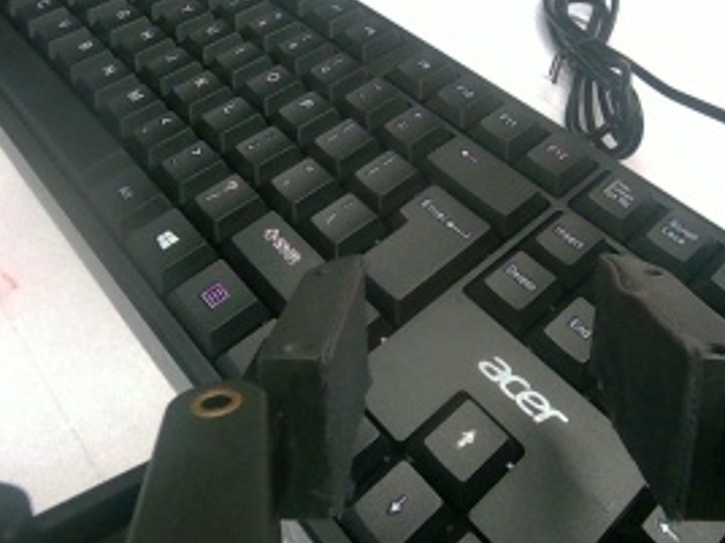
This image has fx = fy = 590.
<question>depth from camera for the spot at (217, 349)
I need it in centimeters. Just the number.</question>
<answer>14.3</answer>
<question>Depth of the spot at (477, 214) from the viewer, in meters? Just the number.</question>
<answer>0.159</answer>
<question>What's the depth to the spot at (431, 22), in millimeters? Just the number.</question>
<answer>248</answer>
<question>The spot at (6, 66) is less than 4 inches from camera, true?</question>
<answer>No</answer>
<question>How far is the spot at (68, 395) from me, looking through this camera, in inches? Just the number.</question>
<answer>6.2</answer>
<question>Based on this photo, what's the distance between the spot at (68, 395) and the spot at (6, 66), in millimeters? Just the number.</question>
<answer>128</answer>
